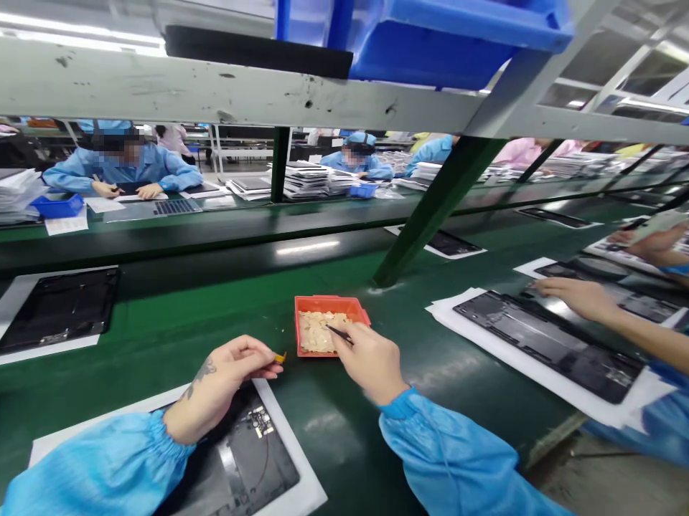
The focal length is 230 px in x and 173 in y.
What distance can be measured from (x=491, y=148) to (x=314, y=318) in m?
0.44

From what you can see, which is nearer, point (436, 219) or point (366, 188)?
point (436, 219)

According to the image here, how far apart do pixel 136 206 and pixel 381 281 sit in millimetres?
1009

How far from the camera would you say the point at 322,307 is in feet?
1.60

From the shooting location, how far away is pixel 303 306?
1.475 ft

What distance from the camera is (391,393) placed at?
0.29 m

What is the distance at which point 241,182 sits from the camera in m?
1.07

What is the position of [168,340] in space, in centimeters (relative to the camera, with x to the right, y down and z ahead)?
(-30.8, 19.7, 34.0)

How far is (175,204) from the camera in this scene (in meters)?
0.83

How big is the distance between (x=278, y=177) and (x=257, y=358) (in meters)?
0.90

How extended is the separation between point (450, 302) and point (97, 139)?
4.673 ft

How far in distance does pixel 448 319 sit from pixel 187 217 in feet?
3.08

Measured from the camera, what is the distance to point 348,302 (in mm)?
468

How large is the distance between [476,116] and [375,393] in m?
0.48

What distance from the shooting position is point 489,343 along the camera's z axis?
51.7 centimetres

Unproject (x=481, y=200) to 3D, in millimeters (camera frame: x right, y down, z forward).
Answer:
(1064, -631, 2264)

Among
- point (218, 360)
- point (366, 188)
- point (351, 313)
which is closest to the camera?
point (218, 360)

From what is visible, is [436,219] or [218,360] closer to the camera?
[218,360]

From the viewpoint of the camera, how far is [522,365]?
489 mm

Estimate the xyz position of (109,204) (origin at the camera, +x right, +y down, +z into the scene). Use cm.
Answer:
(-97.1, -30.4, 72.2)

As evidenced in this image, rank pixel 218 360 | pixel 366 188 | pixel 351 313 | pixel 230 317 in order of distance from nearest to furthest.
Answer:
pixel 218 360, pixel 230 317, pixel 351 313, pixel 366 188

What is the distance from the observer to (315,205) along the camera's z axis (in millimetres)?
1224
